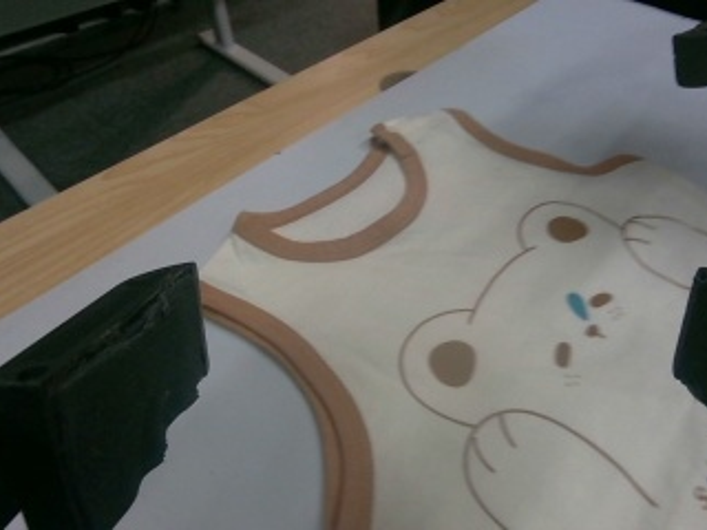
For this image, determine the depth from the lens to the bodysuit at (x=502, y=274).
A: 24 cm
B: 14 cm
A
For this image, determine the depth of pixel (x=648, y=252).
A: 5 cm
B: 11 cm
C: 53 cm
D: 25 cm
D
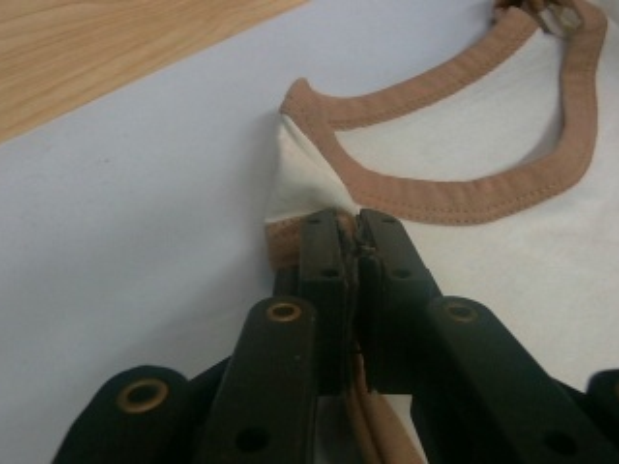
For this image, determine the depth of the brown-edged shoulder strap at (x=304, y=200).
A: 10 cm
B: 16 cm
A
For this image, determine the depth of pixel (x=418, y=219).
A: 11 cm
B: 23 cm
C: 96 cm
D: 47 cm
A
